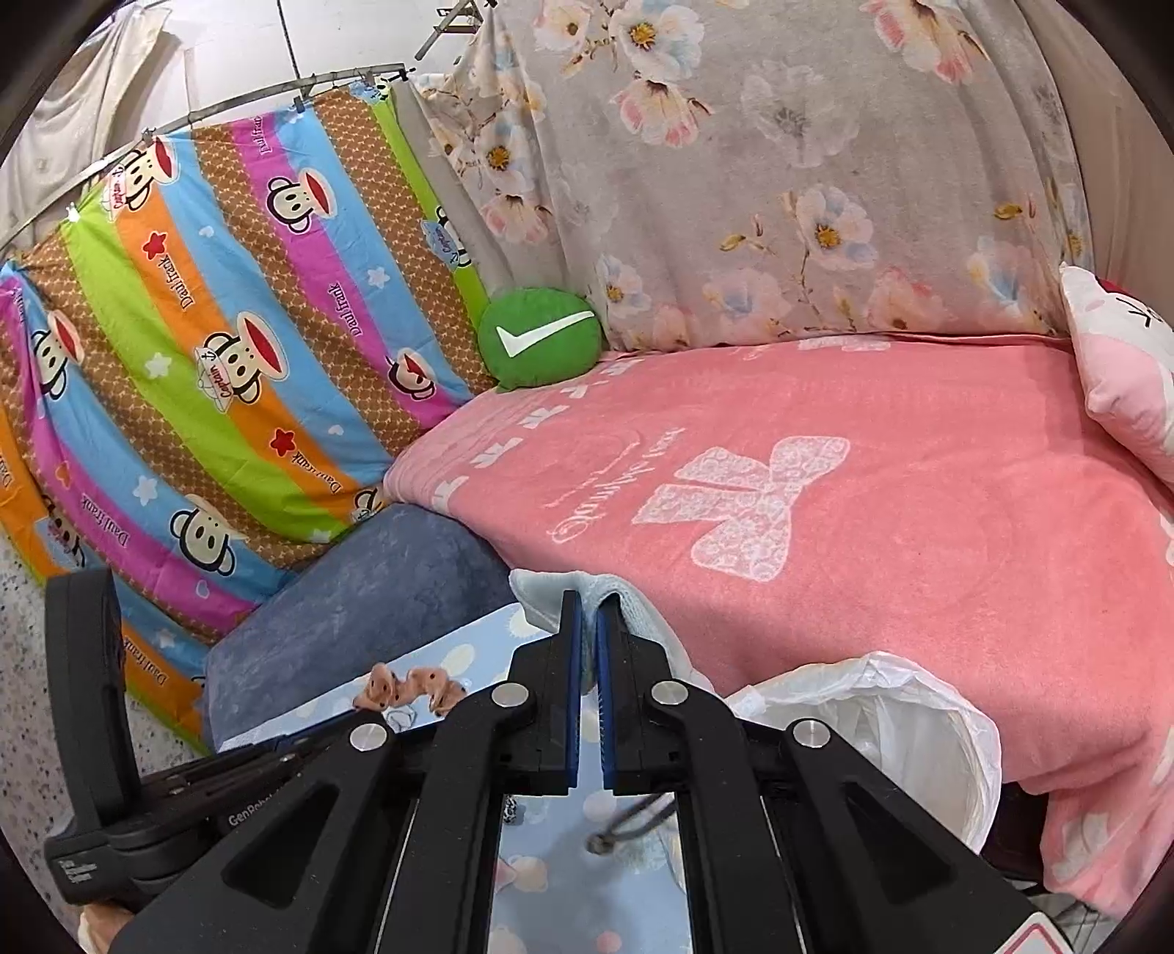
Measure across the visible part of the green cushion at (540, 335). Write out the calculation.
True size ≈ 35.2 cm
Opposite edges: (479, 346), (600, 325)
Size in the image = √((600 - 479)² + (346 - 325)²) = 123 px
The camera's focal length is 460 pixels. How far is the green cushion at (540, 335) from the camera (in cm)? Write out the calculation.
Distance from the camera = focal length × true size / size in the image = 460 × 35.2 / 123 = 131.6 cm
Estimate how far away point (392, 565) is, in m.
0.832
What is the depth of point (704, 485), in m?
0.582
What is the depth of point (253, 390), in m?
0.793
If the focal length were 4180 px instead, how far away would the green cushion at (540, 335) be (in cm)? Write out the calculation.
Distance from the camera = focal length × true size / size in the image = 4180 × 35.2 / 123 = 1196.2 cm
